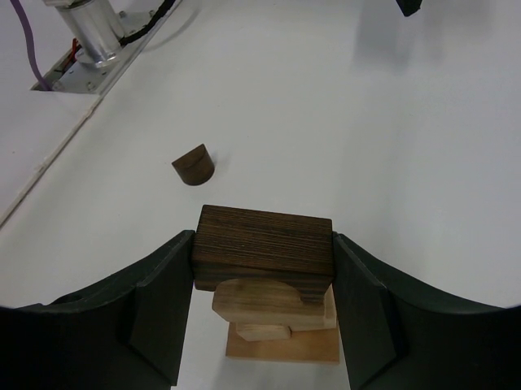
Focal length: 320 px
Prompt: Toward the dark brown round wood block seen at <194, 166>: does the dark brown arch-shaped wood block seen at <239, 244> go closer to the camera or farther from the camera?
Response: farther

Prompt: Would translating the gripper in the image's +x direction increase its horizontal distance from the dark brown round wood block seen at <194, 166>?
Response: yes

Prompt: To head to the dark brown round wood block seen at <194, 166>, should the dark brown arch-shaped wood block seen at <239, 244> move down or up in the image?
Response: up

